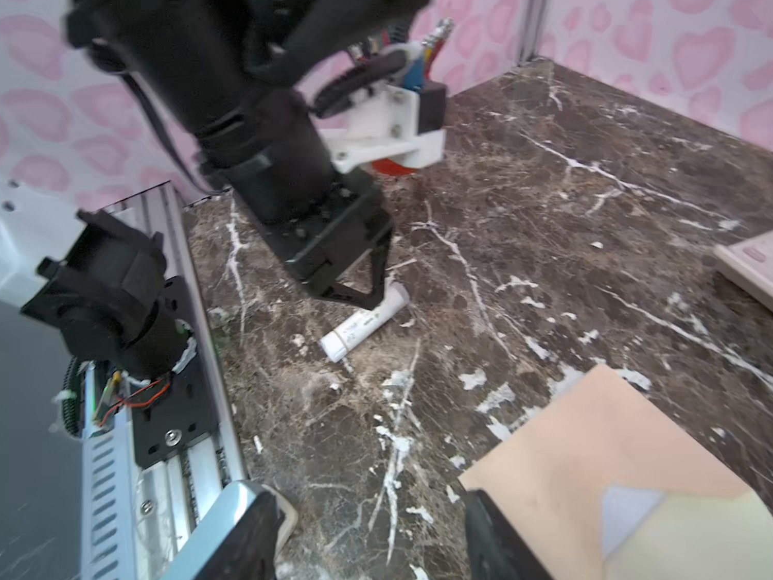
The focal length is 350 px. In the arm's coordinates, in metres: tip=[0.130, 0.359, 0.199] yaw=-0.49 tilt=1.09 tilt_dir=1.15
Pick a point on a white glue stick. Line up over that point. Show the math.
White glue stick: pixel (342, 339)
Where the gripper would land: (402, 525)
Offset right in the picture ~ -0.047 m
Offset up in the picture ~ 0.137 m
Picture right, in the arm's axes = (cos(yaw), sin(yaw)) = (cos(-0.49), sin(-0.49)) = (0.882, -0.471)
Picture up, in the arm's axes = (-sin(yaw), cos(yaw)) = (0.471, 0.882)
Move = offset right * picture right + offset up * picture up = -0.047 * (0.882, -0.471) + 0.137 * (0.471, 0.882) = (0.023, 0.143) m
Goal = tip + move = (0.130, 0.359) + (0.023, 0.143) = (0.153, 0.502) m
Distance to move = sqrt(0.023**2 + 0.143**2) = 0.145 m
Lined up before the move (within 0.02 m)? 0.145 >= 0.02, so no
